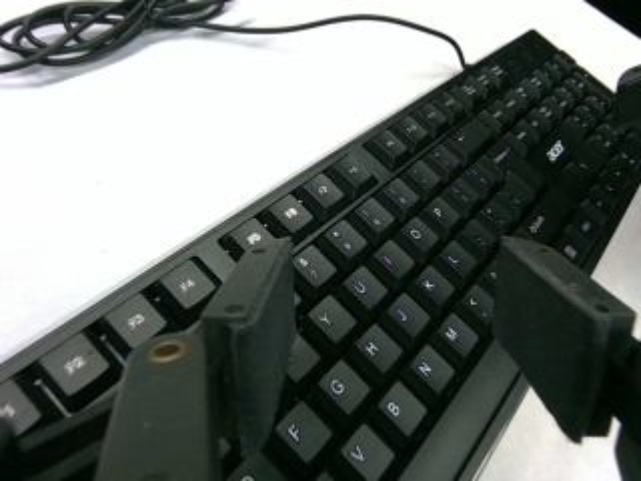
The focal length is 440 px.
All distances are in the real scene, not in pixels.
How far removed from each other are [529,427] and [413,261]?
8.4 cm

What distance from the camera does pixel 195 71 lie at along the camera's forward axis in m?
0.234

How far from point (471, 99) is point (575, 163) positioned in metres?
0.073

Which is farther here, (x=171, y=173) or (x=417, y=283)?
(x=171, y=173)

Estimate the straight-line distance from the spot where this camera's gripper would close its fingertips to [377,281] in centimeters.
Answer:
5.5

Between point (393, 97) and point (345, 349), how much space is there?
16.9cm

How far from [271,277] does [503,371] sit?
118 millimetres

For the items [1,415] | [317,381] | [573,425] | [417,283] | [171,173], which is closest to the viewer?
[573,425]

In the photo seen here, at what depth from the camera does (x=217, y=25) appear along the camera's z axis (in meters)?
0.247

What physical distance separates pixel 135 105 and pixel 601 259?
25.8cm

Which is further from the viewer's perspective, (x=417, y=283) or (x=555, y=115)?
(x=555, y=115)

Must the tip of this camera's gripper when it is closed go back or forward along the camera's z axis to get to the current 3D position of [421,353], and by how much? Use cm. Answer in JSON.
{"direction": "forward", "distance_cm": 4.4}

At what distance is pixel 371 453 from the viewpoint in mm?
135

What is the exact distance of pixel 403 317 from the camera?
0.162m

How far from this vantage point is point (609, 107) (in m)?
0.286

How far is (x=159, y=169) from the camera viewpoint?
0.197 metres

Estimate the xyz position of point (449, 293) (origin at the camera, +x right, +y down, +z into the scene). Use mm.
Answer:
(52, 21, 172)

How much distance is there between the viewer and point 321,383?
0.466 feet

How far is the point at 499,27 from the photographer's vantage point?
0.339 metres

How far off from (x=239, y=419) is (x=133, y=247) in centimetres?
12.0

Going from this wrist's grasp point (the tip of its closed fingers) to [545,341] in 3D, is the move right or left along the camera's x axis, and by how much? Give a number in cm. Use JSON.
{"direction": "right", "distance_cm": 2.4}

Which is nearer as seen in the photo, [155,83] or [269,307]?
[269,307]

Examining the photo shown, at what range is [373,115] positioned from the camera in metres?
0.249

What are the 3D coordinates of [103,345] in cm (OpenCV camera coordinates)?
(-6.4, 3.1, 13.6)

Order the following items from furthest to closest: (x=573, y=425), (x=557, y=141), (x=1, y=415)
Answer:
(x=557, y=141) → (x=1, y=415) → (x=573, y=425)

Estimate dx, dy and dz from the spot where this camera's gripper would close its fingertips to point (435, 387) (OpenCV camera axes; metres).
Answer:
(0.021, 0.045, 0.038)

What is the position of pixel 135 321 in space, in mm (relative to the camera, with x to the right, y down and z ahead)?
(-56, 25, 138)
